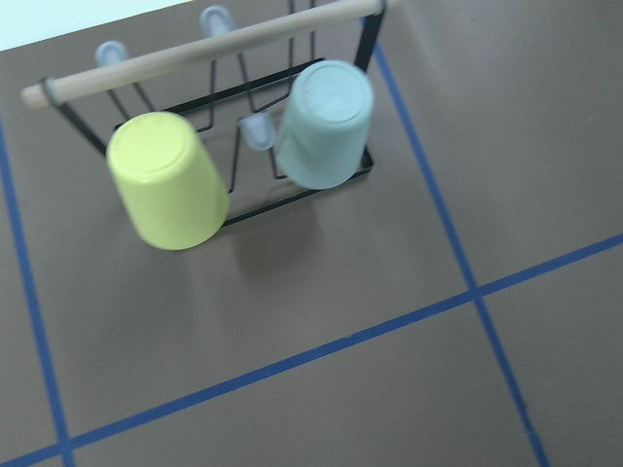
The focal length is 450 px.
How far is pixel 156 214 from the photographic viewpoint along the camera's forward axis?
12.37 inches

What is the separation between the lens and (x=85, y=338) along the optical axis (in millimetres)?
425

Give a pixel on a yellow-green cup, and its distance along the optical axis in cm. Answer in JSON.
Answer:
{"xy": [166, 180], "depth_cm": 29.4}

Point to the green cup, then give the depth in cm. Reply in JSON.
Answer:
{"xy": [327, 122], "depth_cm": 30.8}

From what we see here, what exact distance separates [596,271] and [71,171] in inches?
21.86

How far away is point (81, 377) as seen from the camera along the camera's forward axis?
41.7 centimetres

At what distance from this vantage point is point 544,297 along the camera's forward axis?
46.8cm

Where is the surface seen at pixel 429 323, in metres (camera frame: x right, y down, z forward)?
(0.118, 0.088, 0.453)

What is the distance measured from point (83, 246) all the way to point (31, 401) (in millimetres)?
147

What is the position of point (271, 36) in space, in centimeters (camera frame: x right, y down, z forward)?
(-2.7, -13.1, 29.7)

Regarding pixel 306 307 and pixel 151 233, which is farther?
pixel 306 307

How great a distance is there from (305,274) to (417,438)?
7.39 inches

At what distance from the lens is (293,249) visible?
0.459m

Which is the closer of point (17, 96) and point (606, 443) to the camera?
point (606, 443)

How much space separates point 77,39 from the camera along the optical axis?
0.493 metres

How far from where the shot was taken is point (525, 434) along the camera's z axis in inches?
17.15

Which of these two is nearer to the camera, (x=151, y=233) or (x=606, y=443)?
(x=151, y=233)

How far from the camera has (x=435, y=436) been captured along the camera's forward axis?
42.9cm

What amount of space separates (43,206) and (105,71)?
0.223 meters

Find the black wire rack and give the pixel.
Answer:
(263, 208)
